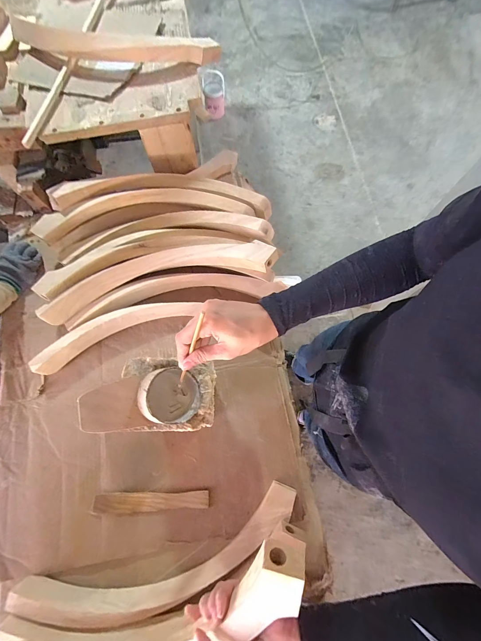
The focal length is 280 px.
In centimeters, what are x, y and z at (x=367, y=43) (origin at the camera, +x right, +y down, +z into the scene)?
(87.7, -192.5, 200.9)

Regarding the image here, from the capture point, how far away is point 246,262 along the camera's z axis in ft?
1.912

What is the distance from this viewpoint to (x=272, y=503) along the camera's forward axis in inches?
19.79

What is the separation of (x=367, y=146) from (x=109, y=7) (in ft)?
5.170

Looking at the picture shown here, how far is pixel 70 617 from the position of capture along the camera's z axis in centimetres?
44.2

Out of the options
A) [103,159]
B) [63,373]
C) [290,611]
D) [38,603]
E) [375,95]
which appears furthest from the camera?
[375,95]

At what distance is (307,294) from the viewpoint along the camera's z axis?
0.359m

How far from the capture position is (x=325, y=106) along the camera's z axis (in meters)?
1.859

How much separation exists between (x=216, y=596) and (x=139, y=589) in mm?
234

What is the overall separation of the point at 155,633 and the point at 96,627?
128 millimetres

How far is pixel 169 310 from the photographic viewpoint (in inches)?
24.43

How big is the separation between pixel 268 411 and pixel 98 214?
1.930ft

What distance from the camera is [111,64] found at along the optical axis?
625mm

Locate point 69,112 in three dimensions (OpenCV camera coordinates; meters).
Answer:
(-0.373, -0.452, 0.618)

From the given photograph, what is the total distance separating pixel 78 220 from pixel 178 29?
1.733 ft

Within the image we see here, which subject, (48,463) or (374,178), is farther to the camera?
(374,178)

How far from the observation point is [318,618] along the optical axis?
12.34 inches

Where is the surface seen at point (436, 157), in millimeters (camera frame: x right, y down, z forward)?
(1213, -1007, 1781)

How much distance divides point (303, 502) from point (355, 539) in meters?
0.927

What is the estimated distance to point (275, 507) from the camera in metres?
0.501

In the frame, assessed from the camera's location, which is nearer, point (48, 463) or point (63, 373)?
point (48, 463)

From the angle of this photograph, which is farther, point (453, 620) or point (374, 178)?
point (374, 178)

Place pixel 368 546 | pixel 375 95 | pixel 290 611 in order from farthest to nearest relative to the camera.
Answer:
pixel 375 95, pixel 368 546, pixel 290 611
